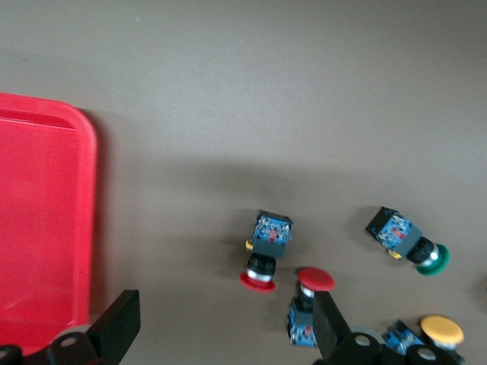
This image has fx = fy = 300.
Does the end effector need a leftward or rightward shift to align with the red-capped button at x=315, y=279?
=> Right.
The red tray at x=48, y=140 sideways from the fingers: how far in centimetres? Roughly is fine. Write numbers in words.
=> Left by nineteen centimetres.
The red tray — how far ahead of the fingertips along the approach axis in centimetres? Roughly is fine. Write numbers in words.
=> Fourteen centimetres.
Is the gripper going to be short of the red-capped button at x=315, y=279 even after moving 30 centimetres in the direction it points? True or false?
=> False.
